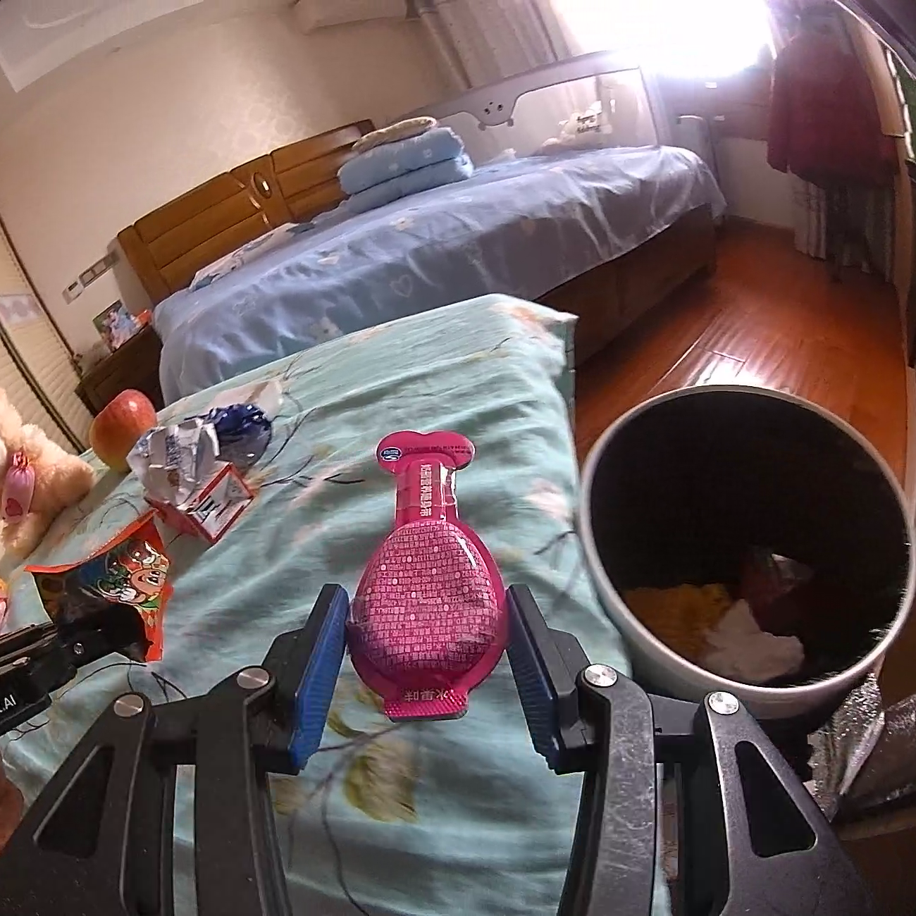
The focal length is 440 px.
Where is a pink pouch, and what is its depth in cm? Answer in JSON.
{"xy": [427, 585], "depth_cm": 11.2}
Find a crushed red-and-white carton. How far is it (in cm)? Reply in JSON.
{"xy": [194, 487], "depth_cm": 25.4}
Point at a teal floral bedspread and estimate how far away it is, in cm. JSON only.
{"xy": [448, 395], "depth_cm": 27.7}
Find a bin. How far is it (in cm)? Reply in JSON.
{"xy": [744, 564], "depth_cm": 25.0}
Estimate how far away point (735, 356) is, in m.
0.903
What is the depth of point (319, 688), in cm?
8.2
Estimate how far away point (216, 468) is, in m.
0.262
